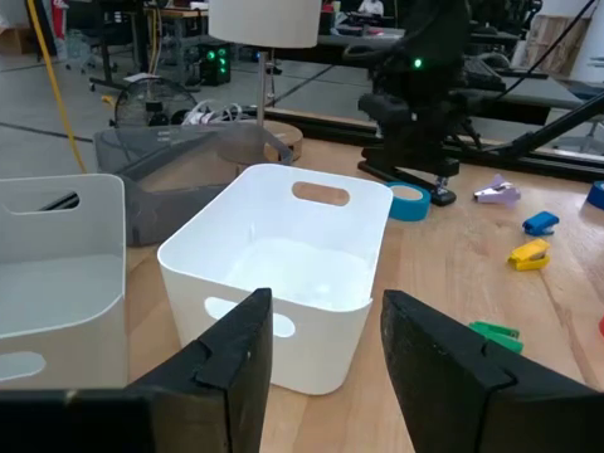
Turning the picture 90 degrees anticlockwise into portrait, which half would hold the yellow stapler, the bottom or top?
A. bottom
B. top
B.
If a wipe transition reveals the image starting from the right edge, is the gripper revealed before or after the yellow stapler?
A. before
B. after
B.
